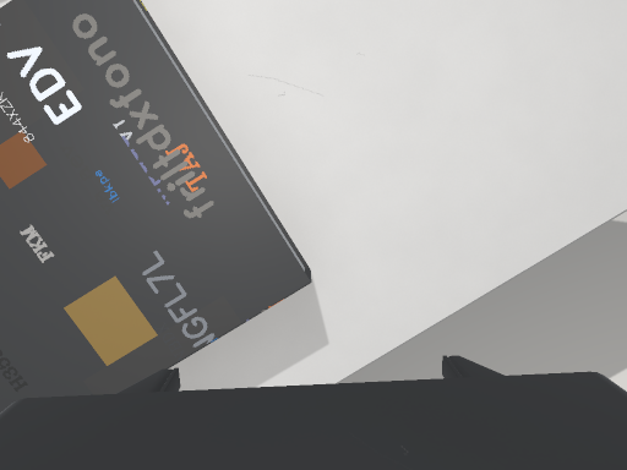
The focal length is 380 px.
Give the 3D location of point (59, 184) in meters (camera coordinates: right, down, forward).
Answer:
(-0.110, -0.022, 0.163)

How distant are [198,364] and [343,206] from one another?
0.12 meters

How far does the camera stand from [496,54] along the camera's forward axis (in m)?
0.19

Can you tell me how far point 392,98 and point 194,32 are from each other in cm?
10.1

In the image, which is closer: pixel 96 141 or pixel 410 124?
pixel 96 141

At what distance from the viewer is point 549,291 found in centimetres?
52.5

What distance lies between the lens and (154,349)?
0.17 m

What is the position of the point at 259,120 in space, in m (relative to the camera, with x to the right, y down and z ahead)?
(-0.027, -0.057, 0.187)

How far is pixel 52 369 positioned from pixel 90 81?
130mm

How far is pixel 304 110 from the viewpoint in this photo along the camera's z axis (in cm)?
18.7

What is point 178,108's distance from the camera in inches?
6.29

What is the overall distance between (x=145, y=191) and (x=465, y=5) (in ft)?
0.57

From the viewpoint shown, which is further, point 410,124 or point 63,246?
point 410,124

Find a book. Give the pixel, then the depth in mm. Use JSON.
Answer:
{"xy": [119, 206], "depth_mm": 165}

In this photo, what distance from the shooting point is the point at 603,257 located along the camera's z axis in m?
0.53

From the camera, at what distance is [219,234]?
0.551ft

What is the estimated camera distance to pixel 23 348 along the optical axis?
0.17 m

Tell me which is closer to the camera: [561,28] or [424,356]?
[561,28]
